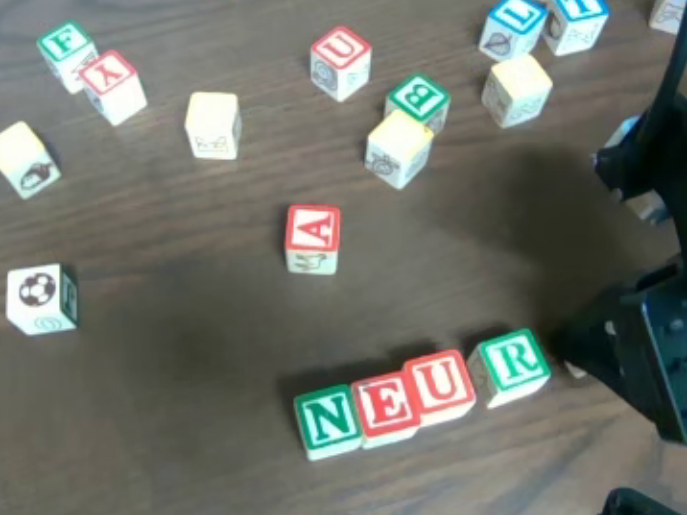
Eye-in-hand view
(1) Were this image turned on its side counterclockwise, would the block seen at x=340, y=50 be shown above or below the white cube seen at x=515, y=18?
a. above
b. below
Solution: b. below
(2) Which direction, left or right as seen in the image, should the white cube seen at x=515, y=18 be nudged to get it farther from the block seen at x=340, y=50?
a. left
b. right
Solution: b. right
